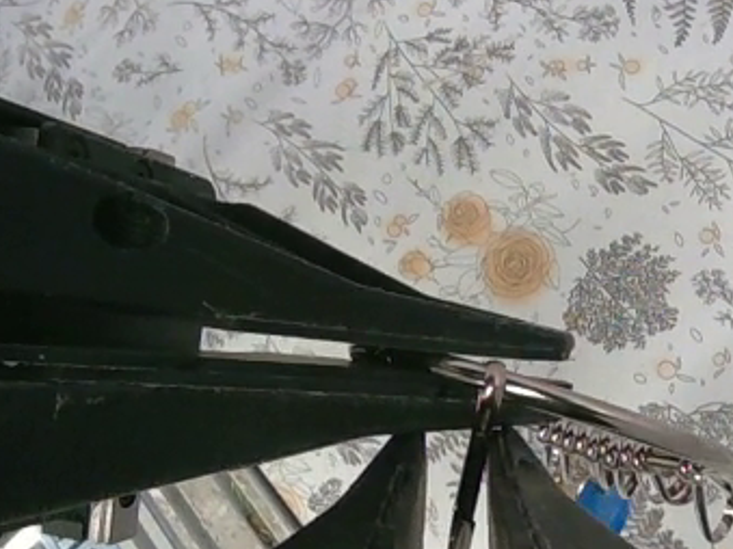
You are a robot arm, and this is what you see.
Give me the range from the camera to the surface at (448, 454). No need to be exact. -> 17 in.
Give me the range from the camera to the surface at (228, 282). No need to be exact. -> 5 in.
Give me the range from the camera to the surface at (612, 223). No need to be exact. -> 17 in.
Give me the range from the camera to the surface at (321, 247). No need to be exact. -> 7 in.
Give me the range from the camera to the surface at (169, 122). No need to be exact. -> 23 in.
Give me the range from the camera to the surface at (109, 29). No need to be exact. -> 24 in.
